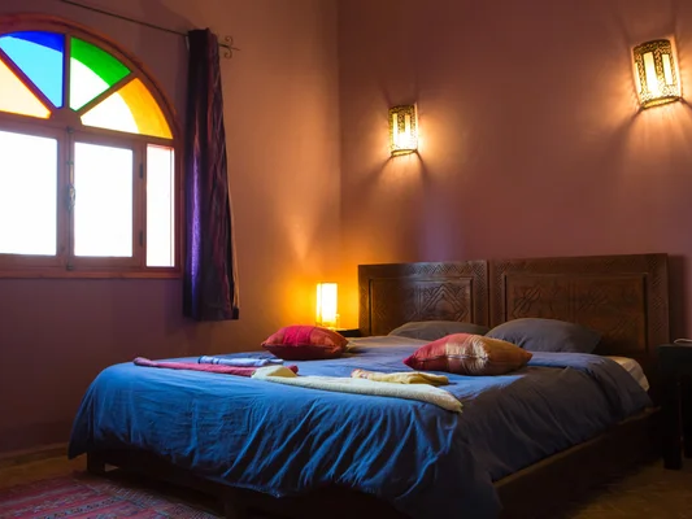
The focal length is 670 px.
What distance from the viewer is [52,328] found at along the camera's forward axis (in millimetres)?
3767

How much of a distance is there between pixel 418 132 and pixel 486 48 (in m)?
0.77

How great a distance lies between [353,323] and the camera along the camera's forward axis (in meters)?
5.31

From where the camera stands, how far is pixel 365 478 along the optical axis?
2025mm

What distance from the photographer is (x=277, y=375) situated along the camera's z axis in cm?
267

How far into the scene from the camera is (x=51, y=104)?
3.86 m

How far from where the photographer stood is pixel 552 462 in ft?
7.87

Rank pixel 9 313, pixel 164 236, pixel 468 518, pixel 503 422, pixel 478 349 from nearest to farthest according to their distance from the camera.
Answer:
pixel 468 518 < pixel 503 422 < pixel 478 349 < pixel 9 313 < pixel 164 236

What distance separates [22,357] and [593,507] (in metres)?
2.96

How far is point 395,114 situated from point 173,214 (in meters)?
1.83

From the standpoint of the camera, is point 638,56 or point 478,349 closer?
point 478,349

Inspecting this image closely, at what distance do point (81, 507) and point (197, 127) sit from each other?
2.50 metres

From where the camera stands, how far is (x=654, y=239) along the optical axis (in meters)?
3.74

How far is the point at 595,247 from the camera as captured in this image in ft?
13.1

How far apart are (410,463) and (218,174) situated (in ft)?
9.66

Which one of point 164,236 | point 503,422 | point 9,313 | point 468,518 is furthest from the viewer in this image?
point 164,236

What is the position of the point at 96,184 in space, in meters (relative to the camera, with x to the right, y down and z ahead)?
(-1.51, -0.45, 4.06)

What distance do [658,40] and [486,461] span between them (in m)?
2.77

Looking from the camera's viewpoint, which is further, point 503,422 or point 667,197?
point 667,197

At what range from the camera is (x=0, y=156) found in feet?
12.0

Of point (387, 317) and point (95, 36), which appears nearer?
point (95, 36)

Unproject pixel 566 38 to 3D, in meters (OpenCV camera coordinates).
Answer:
(1.39, -1.40, 4.16)

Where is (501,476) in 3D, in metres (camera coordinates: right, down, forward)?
(0.50, 0.70, 2.13)
